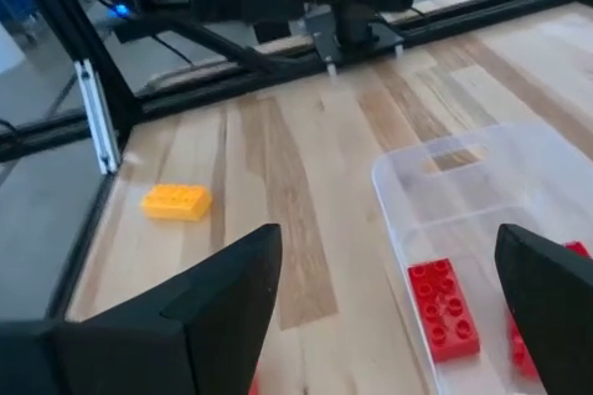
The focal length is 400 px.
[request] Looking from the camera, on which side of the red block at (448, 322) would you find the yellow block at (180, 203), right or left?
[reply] left
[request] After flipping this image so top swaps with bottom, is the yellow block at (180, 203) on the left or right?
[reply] left
